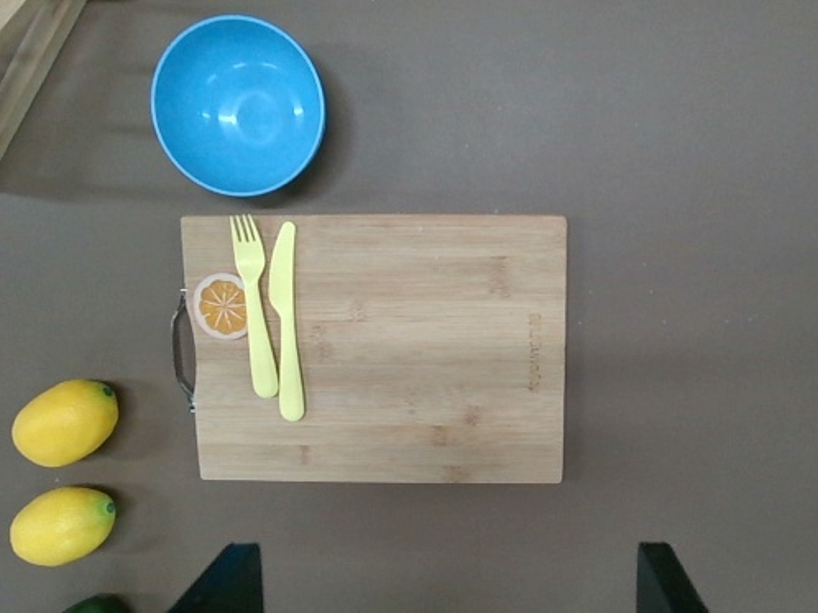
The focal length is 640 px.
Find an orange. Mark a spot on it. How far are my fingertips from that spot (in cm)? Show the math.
Where the fingertips would meet: at (451, 556), depth ~ 16.4 cm
Orange: at (217, 308), depth ~ 55.2 cm
Forward = object depth - fingertip depth = 55.2 - 16.4 = 38.8 cm
Right of the fingertips ~ -22.8 cm
Down from the fingertips ~ -6.9 cm
Total distance = sqrt(forward**2 + right**2 + down**2) = sqrt(38.8**2 + (-22.8)**2 + (-6.9)**2) = 45.5 cm
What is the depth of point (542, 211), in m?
0.550
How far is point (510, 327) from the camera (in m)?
0.553
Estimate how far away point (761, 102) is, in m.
0.535
